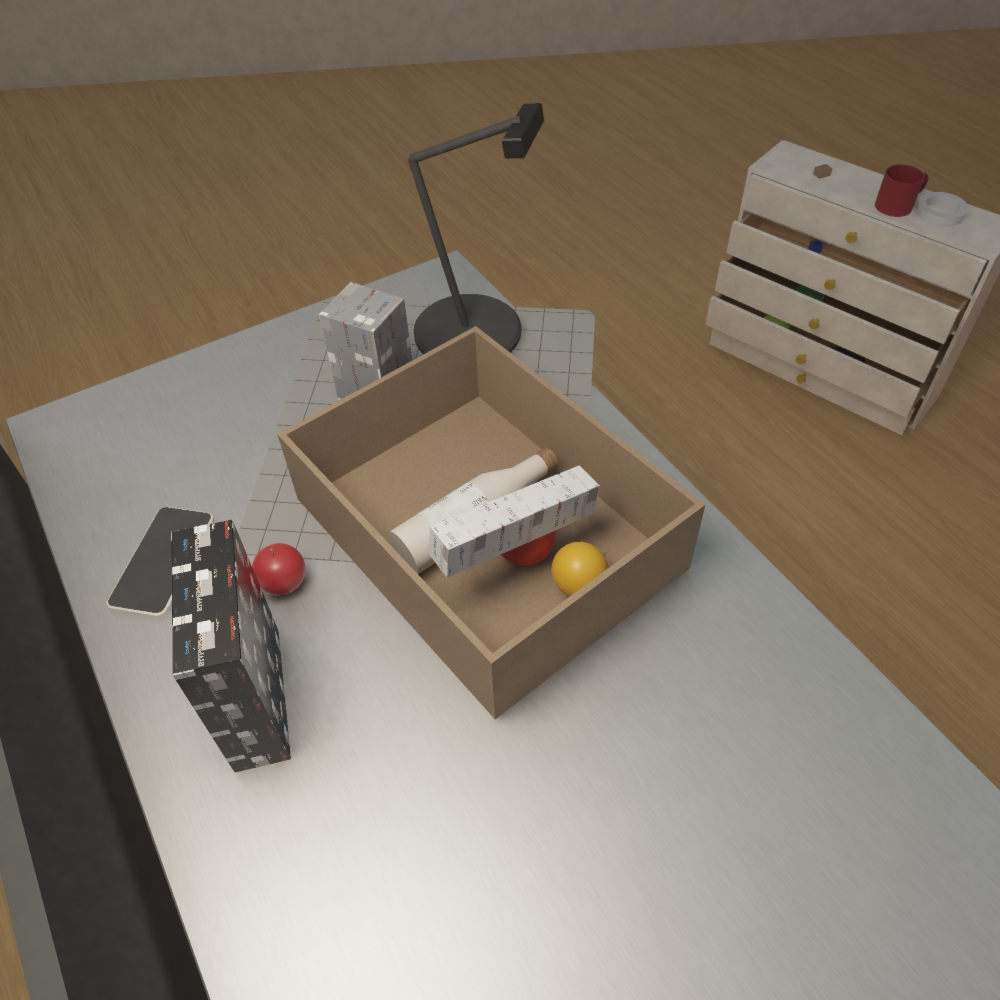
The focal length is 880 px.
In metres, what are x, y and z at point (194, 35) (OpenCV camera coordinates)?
(-1.307, -1.987, 3.784)

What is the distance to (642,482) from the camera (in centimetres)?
102.3

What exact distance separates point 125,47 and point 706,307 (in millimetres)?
2806

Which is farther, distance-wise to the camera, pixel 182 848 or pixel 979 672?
pixel 979 672

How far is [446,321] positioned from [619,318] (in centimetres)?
155.7

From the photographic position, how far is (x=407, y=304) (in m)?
1.386

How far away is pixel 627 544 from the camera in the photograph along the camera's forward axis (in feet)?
3.522

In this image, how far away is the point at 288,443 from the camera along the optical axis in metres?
1.034

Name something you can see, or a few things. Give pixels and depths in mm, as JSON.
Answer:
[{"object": "bottle", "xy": [463, 500], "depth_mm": 1046}]

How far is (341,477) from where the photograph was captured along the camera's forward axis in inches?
45.44

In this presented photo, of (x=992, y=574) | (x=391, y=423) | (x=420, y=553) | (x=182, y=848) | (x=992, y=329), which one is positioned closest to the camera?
(x=182, y=848)

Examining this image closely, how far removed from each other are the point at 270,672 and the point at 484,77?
358.2cm

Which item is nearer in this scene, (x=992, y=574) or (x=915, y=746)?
(x=915, y=746)

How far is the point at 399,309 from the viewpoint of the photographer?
1.090m

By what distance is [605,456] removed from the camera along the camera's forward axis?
105.8 centimetres

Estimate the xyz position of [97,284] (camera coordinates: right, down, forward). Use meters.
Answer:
(-1.350, -0.723, 2.967)

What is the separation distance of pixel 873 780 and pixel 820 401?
1819mm

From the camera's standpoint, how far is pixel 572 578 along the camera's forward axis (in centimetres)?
98.0
